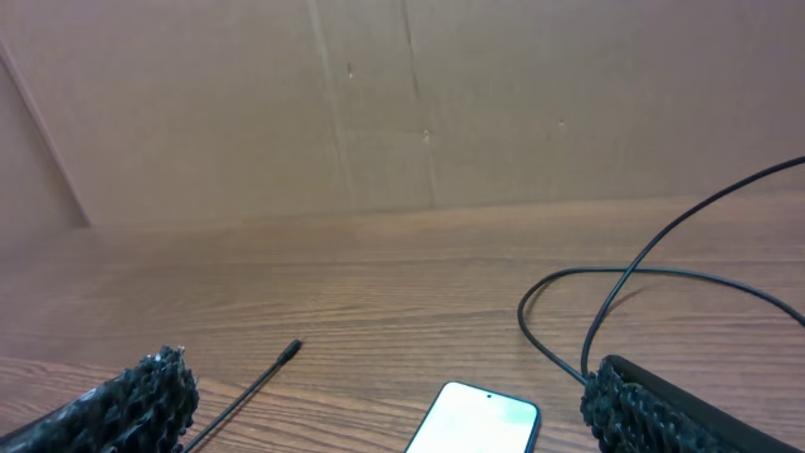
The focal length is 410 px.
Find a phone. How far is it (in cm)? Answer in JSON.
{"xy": [479, 420], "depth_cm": 27.8}
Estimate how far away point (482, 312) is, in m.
0.393
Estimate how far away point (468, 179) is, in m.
0.609
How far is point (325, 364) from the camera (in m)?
0.372
